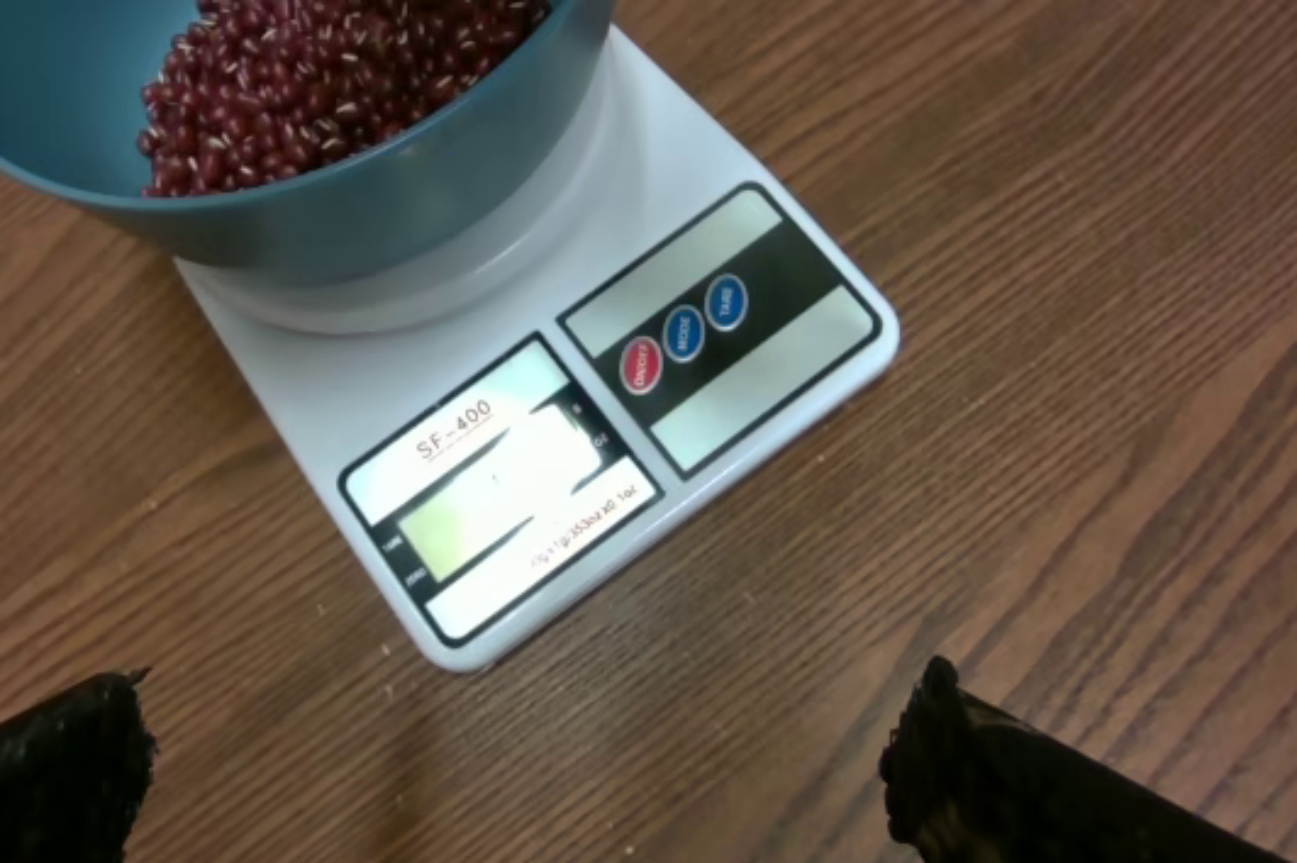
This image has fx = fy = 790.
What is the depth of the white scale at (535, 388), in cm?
21.5
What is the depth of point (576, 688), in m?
0.20
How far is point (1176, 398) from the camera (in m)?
0.20
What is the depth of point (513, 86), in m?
0.14
